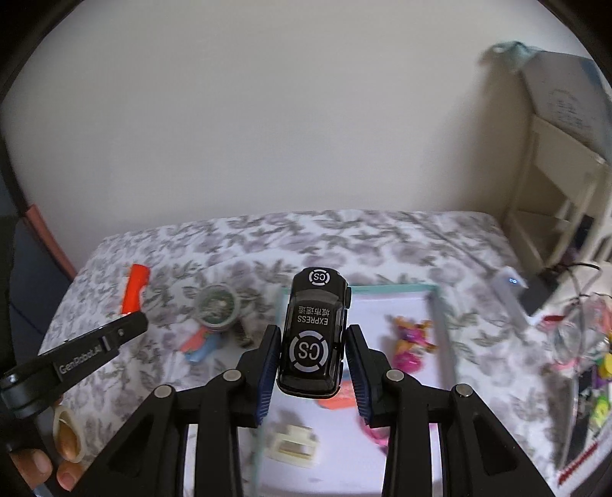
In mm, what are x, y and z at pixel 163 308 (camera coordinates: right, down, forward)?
(-286, 76, 390)

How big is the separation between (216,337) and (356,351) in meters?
0.287

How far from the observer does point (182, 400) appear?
0.207ft

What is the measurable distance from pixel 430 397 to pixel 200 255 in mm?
503

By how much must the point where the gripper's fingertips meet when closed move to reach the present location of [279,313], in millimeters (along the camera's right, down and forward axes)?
(-48, 31, 225)

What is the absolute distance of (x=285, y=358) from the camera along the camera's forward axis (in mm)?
100

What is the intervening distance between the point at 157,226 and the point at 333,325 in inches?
28.83

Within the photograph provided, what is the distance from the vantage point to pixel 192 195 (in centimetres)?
53.5

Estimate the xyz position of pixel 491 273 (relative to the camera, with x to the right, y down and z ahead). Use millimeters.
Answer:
(331, 6, 339)

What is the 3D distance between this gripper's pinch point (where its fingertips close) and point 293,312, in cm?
2.7

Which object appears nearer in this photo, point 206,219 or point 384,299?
point 384,299

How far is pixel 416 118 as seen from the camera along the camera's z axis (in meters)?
0.356

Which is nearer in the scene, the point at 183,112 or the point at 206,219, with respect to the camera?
the point at 183,112

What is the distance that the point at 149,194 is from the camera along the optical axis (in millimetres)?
541

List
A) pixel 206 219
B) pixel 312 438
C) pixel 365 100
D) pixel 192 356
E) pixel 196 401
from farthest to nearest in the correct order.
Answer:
pixel 206 219 → pixel 365 100 → pixel 192 356 → pixel 312 438 → pixel 196 401

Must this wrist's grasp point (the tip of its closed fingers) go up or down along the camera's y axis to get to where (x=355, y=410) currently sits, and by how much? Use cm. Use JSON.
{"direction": "down", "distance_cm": 13.2}

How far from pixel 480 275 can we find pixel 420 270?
121mm

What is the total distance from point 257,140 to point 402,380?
1.606 feet

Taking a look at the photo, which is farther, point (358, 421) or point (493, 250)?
point (493, 250)

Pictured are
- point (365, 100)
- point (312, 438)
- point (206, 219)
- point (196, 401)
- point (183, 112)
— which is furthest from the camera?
point (206, 219)

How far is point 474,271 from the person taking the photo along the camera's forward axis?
349 mm

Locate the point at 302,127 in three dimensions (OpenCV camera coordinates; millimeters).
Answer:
(-16, -278, 402)

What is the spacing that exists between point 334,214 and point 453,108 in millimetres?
354

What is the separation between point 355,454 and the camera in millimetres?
205

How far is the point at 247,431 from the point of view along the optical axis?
23.9 cm

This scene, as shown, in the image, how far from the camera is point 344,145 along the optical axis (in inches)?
16.53

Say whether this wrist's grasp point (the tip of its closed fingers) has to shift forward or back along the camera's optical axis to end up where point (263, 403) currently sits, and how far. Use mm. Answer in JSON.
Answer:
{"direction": "back", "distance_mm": 57}
